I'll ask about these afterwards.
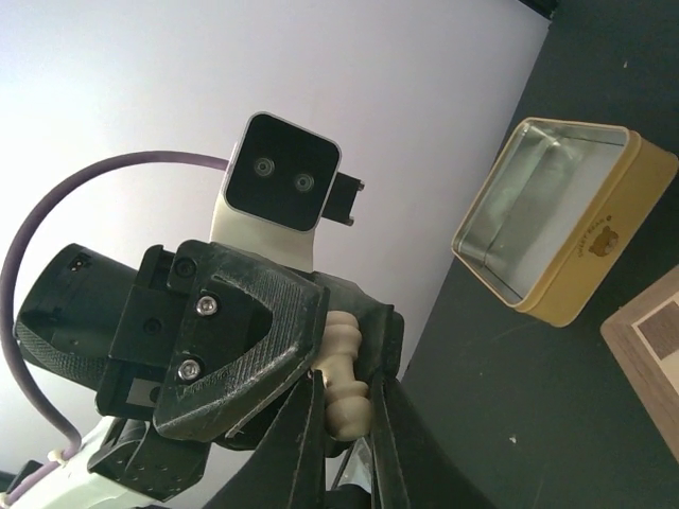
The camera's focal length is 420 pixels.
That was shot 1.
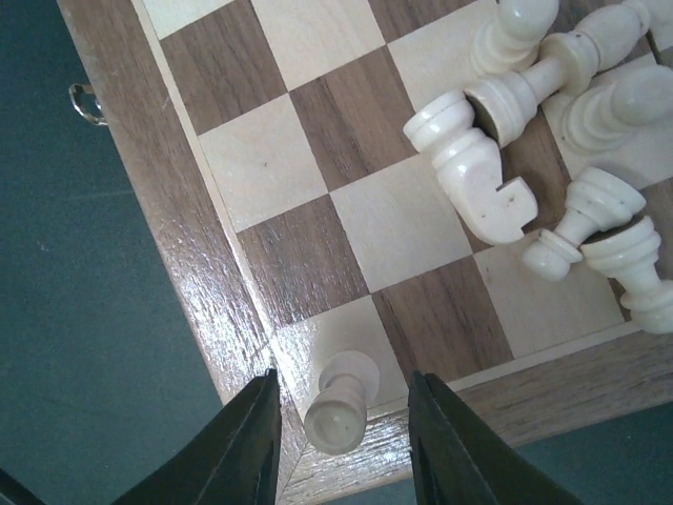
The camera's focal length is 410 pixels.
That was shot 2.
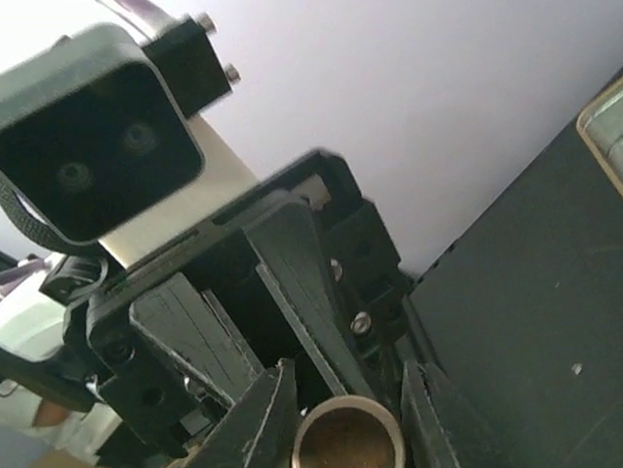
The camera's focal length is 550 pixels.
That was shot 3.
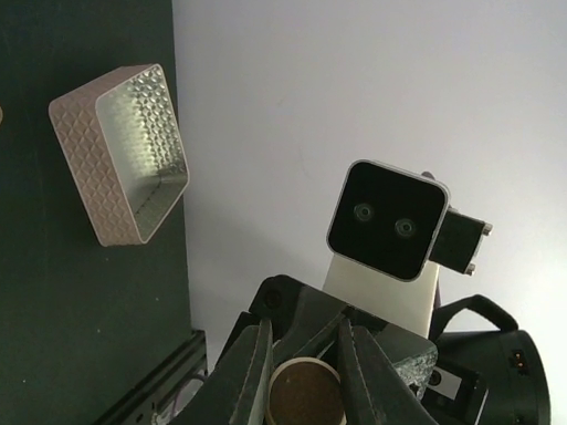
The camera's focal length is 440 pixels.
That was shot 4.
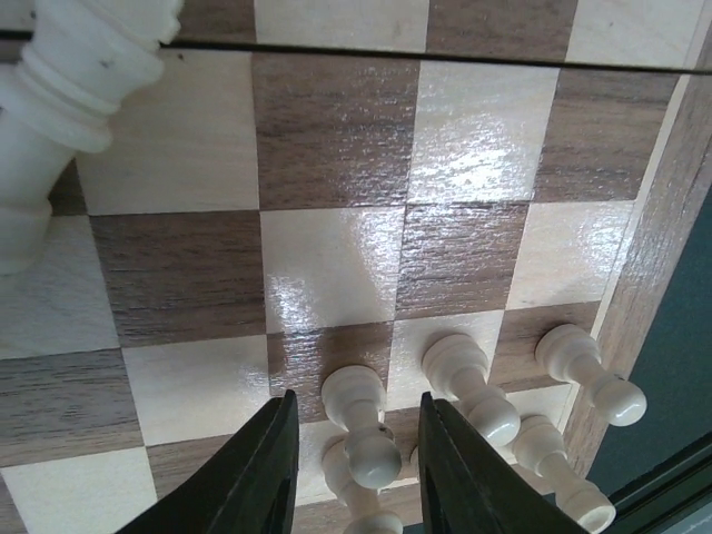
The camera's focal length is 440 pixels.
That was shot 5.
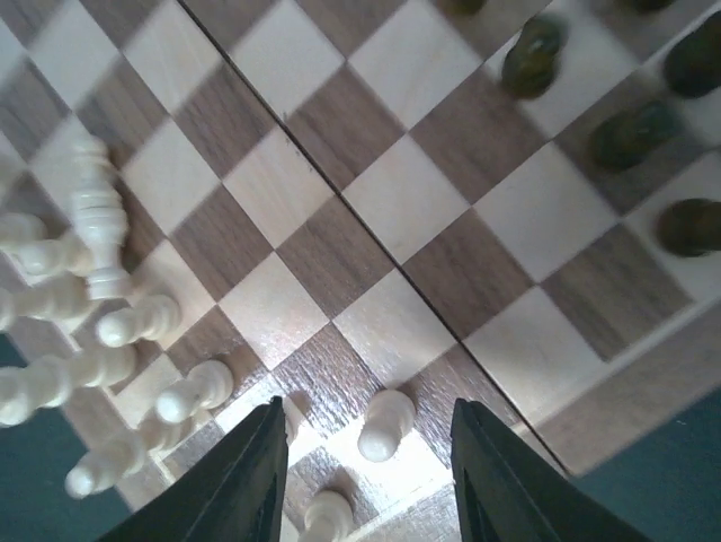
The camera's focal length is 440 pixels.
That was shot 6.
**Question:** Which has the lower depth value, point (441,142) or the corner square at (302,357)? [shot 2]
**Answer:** Point (441,142)

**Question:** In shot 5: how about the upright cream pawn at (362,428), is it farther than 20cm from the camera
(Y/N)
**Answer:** N

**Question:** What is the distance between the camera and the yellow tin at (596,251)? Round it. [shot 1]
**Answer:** 36cm

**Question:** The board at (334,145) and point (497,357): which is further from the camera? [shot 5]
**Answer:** Point (497,357)

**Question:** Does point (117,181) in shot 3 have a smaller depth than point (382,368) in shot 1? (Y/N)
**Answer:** N

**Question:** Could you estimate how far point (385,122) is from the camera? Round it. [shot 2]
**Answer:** 11cm

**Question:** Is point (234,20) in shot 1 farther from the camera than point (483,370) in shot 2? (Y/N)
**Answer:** Y

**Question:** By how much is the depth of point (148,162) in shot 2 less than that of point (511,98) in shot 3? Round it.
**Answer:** 55cm

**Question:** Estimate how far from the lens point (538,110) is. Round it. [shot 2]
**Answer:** 11cm

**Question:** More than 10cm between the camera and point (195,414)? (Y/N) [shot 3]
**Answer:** Y

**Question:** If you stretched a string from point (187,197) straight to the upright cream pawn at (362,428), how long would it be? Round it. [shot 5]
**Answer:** 6cm

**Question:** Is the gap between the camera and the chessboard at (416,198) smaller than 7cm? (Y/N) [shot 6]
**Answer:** N

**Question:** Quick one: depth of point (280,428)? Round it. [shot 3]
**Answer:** 8cm

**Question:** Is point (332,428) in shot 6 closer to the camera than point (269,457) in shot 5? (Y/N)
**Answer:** N

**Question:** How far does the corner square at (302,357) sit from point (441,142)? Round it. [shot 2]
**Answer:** 7cm

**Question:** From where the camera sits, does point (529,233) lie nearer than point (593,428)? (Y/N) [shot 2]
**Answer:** Y

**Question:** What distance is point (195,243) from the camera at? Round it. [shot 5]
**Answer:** 9cm

